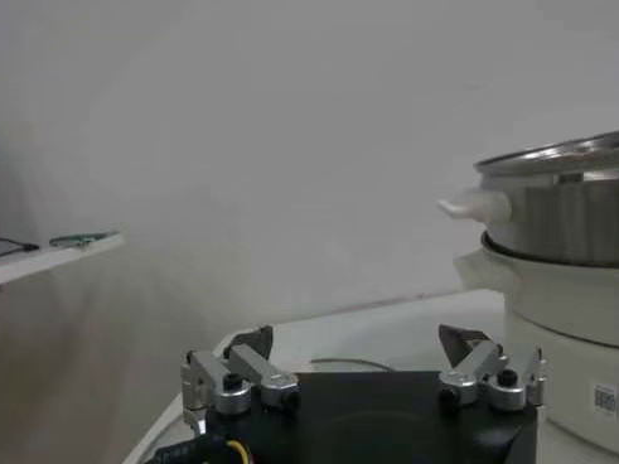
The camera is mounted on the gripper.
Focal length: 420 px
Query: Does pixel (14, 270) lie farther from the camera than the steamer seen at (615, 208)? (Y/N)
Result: Y
